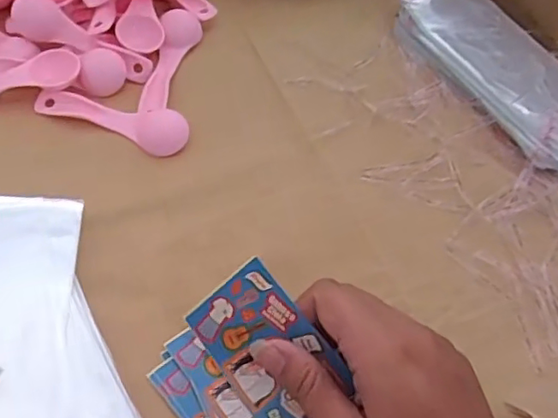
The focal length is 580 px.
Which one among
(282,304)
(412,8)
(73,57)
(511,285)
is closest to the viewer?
(282,304)

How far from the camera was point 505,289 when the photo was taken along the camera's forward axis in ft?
1.24

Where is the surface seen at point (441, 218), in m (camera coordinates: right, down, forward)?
(0.112, 0.006, 0.403)

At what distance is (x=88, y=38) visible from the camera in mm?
432

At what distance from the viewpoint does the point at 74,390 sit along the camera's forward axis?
304 mm

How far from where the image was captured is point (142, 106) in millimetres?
419

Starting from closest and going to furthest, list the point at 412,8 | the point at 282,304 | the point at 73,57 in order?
the point at 282,304 < the point at 73,57 < the point at 412,8

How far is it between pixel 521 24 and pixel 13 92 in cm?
41.1

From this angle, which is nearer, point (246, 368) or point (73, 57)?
point (246, 368)

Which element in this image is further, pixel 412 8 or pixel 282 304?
pixel 412 8

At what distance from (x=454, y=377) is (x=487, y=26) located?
1.053 ft

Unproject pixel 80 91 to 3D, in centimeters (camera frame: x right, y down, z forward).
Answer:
(-14.5, -8.7, 42.0)

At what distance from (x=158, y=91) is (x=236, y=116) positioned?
2.41 inches

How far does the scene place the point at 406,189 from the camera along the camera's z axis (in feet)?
1.35

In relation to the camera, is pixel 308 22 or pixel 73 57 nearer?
pixel 73 57

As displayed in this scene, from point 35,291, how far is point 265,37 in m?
0.27

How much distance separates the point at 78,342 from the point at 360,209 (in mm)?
200

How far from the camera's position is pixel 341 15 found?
1.644 feet

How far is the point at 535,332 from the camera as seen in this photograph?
36.5 cm

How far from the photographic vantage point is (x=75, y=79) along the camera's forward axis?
420 millimetres

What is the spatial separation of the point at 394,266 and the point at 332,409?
125 mm

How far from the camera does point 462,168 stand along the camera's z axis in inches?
16.67

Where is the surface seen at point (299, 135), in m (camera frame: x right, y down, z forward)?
(0.015, -0.054, 0.426)
